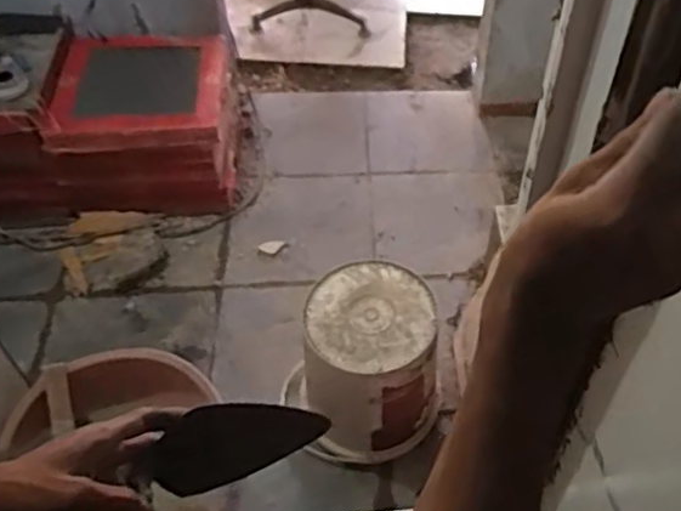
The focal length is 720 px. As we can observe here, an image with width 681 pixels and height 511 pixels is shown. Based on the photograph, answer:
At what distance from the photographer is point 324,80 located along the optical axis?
2.65m

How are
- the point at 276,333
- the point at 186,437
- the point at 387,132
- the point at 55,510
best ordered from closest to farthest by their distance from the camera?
the point at 55,510 < the point at 186,437 < the point at 276,333 < the point at 387,132

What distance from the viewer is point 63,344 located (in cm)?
186.0

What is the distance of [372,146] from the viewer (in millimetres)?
2223

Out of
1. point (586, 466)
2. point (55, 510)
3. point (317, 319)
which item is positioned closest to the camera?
point (55, 510)

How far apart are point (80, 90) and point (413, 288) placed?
39.44 inches

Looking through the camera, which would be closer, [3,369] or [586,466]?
[586,466]

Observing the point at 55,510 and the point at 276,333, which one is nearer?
the point at 55,510

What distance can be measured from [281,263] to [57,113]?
2.096 feet

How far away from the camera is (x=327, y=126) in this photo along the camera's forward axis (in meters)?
2.27

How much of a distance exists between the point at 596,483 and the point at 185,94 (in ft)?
4.39

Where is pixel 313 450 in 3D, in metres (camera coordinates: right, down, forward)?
(-0.047, 0.411, 1.569)

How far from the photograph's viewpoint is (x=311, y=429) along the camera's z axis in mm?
614

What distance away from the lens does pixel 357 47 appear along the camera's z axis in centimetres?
277.7

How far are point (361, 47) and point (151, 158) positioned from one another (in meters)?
1.20

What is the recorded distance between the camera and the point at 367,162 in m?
2.18

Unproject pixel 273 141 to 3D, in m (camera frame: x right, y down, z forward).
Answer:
(-0.193, -0.352, 2.232)

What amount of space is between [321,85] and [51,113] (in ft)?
3.46

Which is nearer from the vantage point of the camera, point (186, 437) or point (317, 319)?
point (186, 437)

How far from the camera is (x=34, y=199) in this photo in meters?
1.96

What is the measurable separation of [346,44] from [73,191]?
1.26 meters

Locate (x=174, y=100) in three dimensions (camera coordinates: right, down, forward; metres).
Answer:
(-0.404, -0.392, 1.860)

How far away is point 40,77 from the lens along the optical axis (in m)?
1.82
